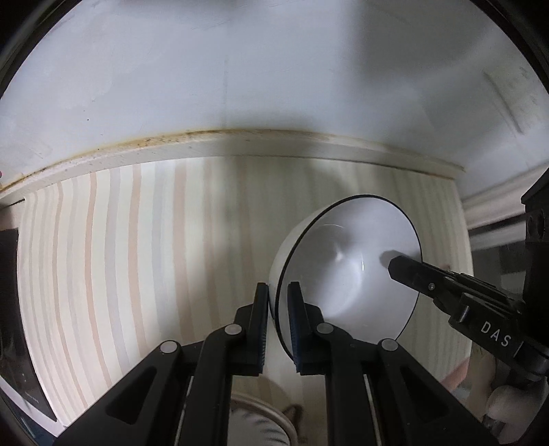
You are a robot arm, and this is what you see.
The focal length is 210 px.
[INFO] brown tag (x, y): no brown tag in this image
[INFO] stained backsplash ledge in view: yes
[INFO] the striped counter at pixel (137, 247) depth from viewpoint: 21.8 centimeters
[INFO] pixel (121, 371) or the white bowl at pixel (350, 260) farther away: pixel (121, 371)
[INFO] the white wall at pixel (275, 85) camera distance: 16.6 centimeters
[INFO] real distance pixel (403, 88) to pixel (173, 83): 23.4 centimeters
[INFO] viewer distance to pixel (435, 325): 29.2 centimeters
